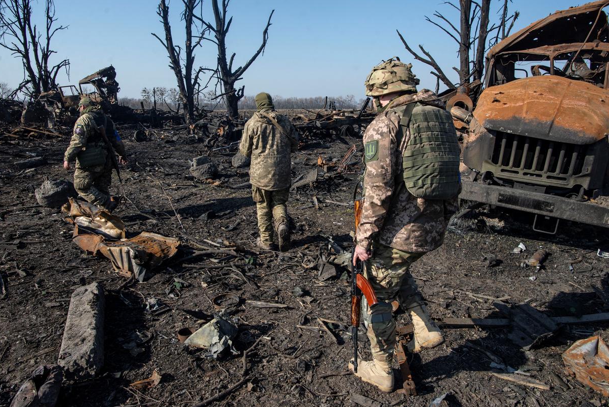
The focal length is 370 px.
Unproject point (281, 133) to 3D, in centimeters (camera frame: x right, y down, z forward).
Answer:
(-31, -94, 491)

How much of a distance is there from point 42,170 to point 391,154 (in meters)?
10.4

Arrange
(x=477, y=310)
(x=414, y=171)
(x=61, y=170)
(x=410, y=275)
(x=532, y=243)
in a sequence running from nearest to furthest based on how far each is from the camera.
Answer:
1. (x=414, y=171)
2. (x=410, y=275)
3. (x=477, y=310)
4. (x=532, y=243)
5. (x=61, y=170)

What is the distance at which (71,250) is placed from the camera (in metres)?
4.79

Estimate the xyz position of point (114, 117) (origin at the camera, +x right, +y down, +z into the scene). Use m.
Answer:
(-10.05, -4.58, 19.43)

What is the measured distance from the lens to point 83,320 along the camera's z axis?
10.0 ft

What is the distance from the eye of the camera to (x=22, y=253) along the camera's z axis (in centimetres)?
463

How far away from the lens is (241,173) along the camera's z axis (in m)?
9.46

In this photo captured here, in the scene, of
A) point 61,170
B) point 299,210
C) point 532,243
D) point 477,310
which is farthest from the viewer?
point 61,170

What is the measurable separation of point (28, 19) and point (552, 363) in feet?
95.3

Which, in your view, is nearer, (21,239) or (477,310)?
(477,310)

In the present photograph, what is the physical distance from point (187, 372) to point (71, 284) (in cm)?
207

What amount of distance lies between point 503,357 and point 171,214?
5385 mm

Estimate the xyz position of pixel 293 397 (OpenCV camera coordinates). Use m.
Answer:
(-0.08, 1.34, 2.55)

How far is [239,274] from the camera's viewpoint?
4.23 metres

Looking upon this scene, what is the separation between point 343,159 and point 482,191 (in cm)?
535

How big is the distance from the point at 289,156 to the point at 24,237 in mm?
3886

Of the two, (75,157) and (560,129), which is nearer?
(560,129)

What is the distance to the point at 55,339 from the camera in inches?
120

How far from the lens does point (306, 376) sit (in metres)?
2.74

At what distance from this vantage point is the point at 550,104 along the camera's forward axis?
439cm

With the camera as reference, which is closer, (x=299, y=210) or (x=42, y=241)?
(x=42, y=241)

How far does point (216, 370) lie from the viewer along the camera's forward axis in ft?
9.11
